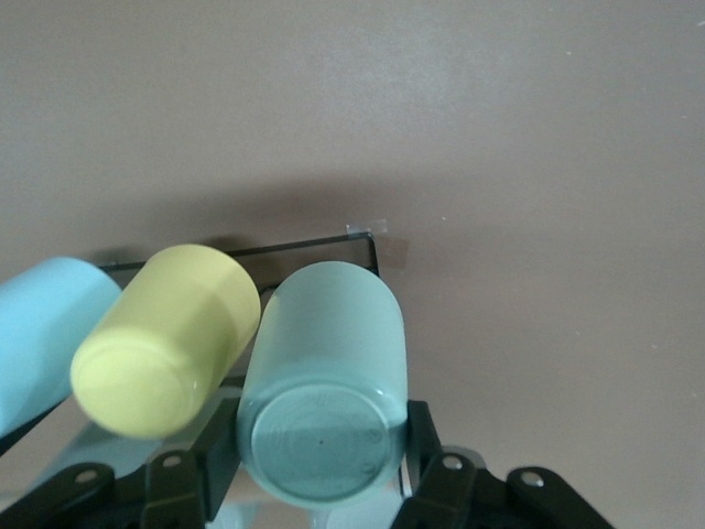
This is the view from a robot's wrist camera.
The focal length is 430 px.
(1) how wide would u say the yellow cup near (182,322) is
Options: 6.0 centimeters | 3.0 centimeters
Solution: 6.0 centimeters
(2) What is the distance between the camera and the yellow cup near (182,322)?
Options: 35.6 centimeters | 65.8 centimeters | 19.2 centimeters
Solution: 19.2 centimeters
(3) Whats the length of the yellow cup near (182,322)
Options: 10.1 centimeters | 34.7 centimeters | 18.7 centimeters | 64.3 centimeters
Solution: 10.1 centimeters
